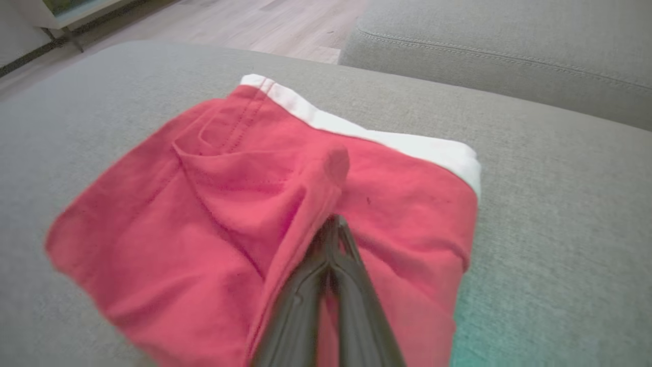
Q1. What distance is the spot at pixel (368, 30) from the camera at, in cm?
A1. 44.4 cm

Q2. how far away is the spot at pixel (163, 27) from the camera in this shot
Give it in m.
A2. 1.620 m

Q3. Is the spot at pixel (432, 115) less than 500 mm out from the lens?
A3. yes

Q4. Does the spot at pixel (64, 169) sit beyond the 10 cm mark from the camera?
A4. yes

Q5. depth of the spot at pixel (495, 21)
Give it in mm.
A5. 371 mm

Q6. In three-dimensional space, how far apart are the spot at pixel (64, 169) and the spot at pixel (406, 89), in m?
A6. 0.323 m

